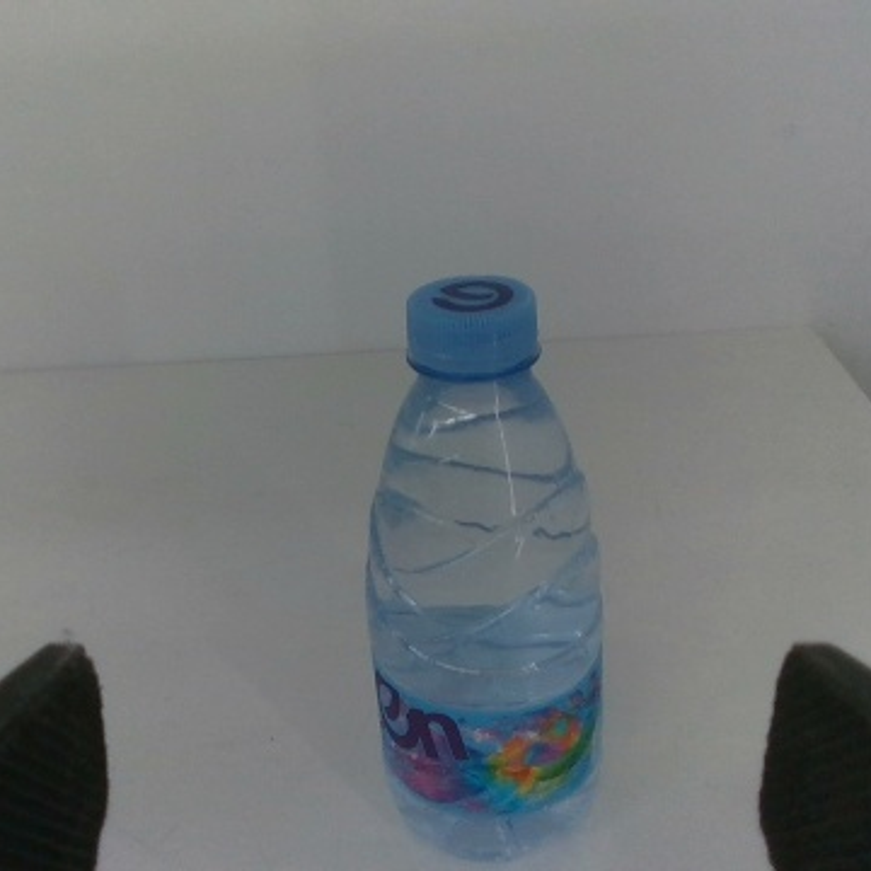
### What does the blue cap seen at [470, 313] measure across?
29 mm

